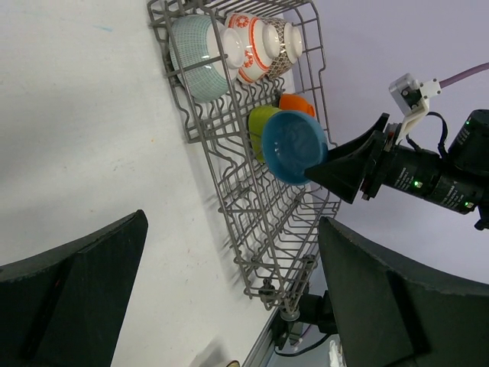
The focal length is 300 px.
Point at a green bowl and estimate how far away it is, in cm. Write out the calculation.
Location: (260, 115)
Opposite edges: (253, 151), (267, 105)
Apparent size = √((267 - 253)² + (151 - 105)²) = 48 px
Real size ≈ 8.7 cm
Depth = focal length · real size / apparent size = 300 · 8.7 / 48 = 54.4 cm
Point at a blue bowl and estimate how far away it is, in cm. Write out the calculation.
Location: (294, 145)
Opposite edges: (272, 173), (312, 118)
Apparent size = √((312 - 272)² + (173 - 118)²) = 68 px
Real size ≈ 10.2 cm
Depth = focal length · real size / apparent size = 300 · 10.2 / 68 = 45.0 cm
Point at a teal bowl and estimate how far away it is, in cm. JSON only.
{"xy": [194, 34], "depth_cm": 35.2}
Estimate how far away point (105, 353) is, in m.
0.11
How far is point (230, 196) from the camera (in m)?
0.47
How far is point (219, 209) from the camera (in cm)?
41.1
